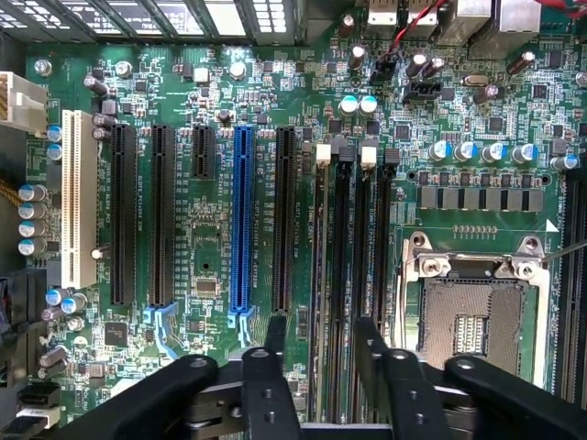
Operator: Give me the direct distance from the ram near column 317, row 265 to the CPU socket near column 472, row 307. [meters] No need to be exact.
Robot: approximately 0.08m
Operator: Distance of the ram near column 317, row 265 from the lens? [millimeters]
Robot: approximately 182mm
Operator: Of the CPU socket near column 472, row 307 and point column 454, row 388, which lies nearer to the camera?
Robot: point column 454, row 388
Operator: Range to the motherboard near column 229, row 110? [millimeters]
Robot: approximately 182mm
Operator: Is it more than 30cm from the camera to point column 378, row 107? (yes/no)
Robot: no
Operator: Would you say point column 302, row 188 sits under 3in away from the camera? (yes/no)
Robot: no
